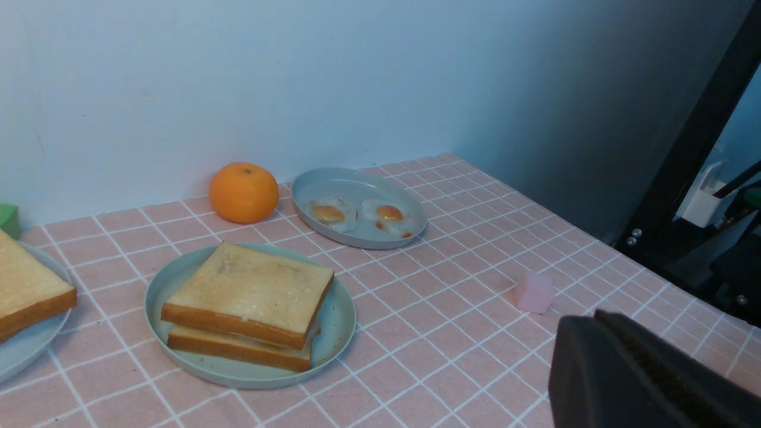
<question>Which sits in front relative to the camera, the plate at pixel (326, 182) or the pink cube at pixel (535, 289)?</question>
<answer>The pink cube.</answer>
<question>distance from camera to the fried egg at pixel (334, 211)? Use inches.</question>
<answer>About 27.4 inches.</answer>
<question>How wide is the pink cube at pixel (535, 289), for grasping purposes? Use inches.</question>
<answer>About 1.7 inches.</answer>
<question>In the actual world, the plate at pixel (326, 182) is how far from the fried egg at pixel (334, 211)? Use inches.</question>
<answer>About 3.0 inches.</answer>
